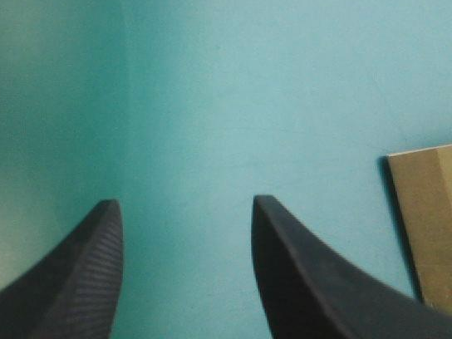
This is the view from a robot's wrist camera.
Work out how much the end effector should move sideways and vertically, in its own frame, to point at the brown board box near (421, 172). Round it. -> right 18 cm, down 8 cm
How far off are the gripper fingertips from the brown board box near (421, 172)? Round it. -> 27 cm
